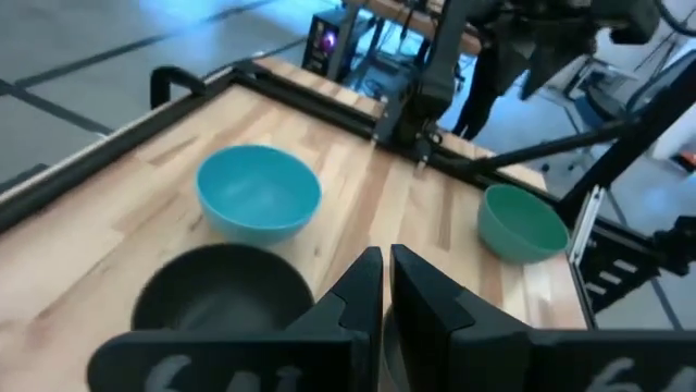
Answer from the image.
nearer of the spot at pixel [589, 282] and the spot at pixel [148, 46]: the spot at pixel [589, 282]
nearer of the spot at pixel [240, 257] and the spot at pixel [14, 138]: the spot at pixel [240, 257]
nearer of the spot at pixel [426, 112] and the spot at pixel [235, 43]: the spot at pixel [426, 112]
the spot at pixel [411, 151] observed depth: 28 inches
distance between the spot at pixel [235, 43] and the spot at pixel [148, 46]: 26 inches
